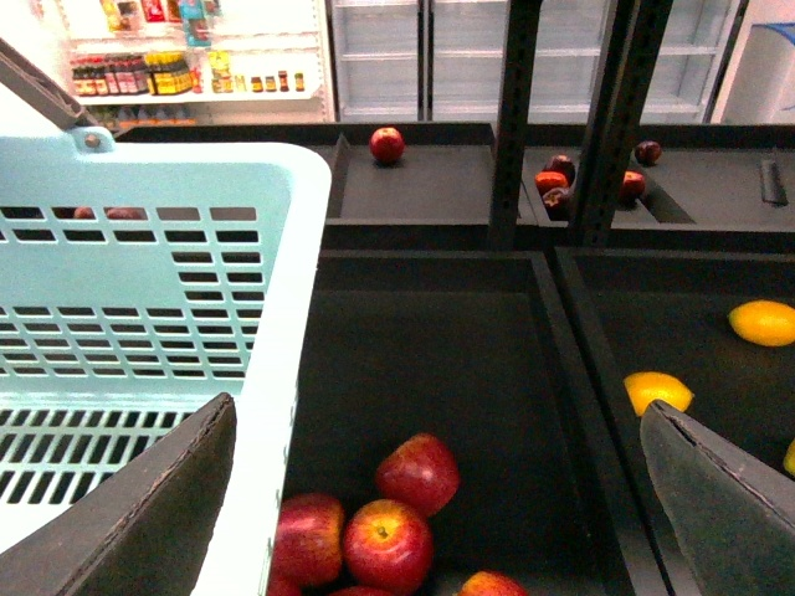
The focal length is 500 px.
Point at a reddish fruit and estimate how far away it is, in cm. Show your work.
Position in the image: (388, 143)
Edge pixels: (377, 131), (397, 160)
Size in pixels = √((397 - 377)² + (160 - 131)²) = 35 px
Actual size ≈ 9.7 cm
Depth = focal length × actual size / size in pixels = 500 × 9.7 / 35 = 138.6 cm
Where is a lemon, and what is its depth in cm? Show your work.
Position in the image: (760, 322)
Edge pixels: (761, 301), (761, 344)
Size in pixels = 344 - 301 = 43 px
Actual size ≈ 6.5 cm
Depth = focal length × actual size / size in pixels = 500 × 6.5 / 43 = 75.6 cm
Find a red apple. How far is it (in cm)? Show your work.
Position in the image: (420, 477)
Edge pixels: (394, 451), (446, 503)
Size in pixels = √((446 - 394)² + (503 - 451)²) = 74 px
Actual size ≈ 7.1 cm
Depth = focal length × actual size / size in pixels = 500 × 7.1 / 74 = 48.0 cm
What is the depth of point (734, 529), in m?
0.076
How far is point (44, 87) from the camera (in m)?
0.239
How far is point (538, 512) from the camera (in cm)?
50.3
